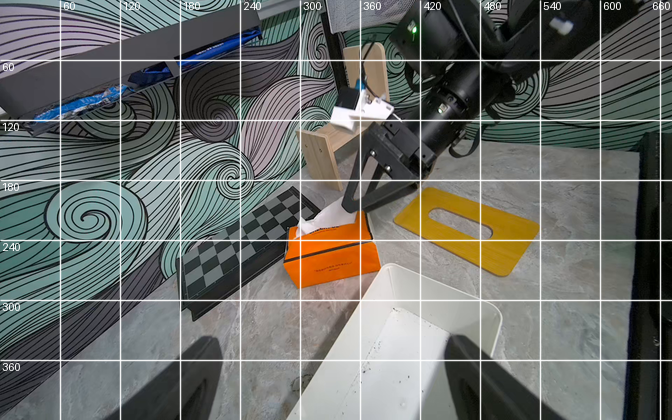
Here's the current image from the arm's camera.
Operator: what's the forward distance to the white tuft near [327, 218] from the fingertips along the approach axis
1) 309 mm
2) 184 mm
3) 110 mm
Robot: 1
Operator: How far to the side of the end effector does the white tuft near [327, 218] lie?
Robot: left by 7 mm
